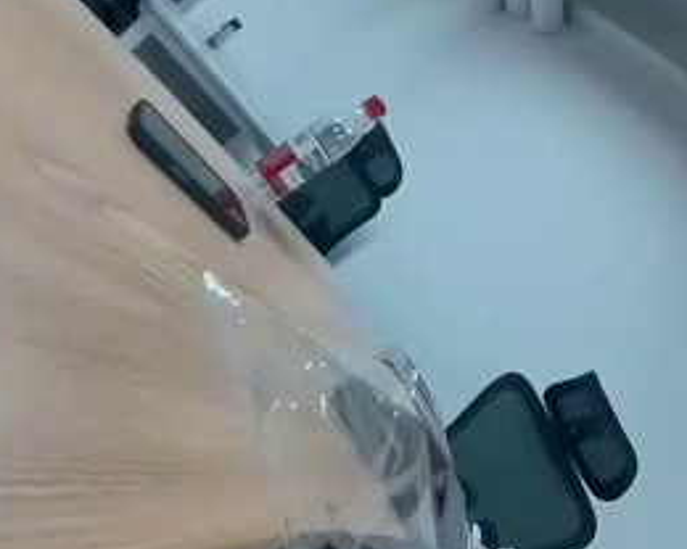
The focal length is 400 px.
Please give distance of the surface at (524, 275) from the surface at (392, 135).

Looks like 1.034 meters.

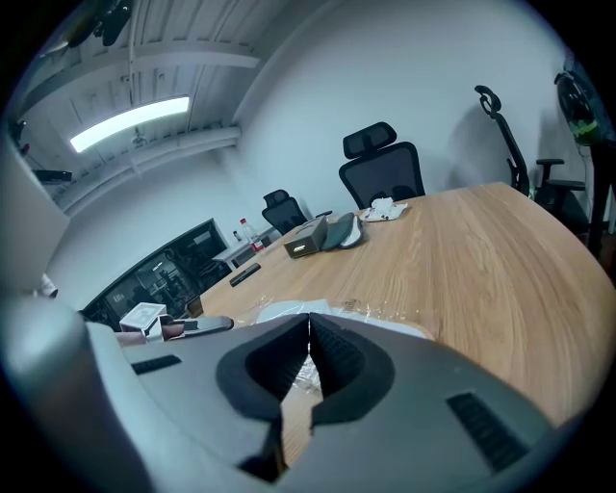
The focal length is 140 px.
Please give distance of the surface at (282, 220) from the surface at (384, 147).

Looks like 1.298 meters.

